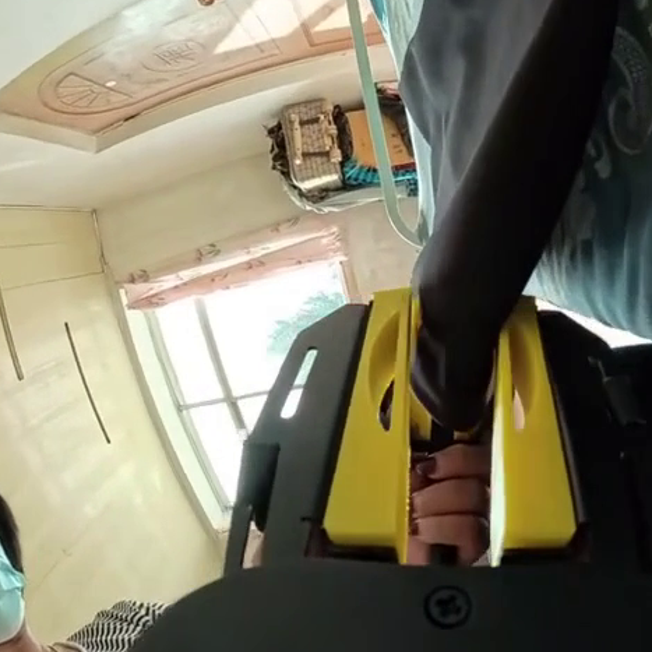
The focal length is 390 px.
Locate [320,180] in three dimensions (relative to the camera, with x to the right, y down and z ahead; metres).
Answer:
(-0.077, -1.045, 2.769)

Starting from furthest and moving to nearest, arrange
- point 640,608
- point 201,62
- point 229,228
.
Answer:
point 229,228
point 201,62
point 640,608

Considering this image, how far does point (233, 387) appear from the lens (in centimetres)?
463.5

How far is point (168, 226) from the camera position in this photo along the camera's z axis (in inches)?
155.17

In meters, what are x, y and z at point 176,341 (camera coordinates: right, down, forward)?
(-1.778, 0.187, 4.599)

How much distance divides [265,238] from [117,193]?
1664 mm

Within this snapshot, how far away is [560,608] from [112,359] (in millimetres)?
4848

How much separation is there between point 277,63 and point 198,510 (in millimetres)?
5051

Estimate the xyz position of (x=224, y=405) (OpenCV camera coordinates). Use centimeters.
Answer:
(-126.3, 94.7, 476.0)

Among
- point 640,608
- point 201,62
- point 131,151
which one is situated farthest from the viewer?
point 131,151

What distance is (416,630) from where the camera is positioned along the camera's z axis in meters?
0.043

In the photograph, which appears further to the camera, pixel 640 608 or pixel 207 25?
pixel 207 25

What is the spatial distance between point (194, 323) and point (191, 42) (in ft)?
10.352

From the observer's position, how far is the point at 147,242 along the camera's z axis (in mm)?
4030

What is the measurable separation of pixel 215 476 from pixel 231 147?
403.0 cm

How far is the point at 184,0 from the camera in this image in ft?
4.319

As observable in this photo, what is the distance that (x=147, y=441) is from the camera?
446.9cm

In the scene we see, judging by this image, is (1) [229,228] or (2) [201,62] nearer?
(2) [201,62]

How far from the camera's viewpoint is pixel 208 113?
2.506m

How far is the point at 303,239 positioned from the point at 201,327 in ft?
5.258

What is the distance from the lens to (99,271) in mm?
4153

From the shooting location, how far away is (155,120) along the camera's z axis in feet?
8.153

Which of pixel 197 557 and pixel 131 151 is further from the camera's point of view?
pixel 197 557
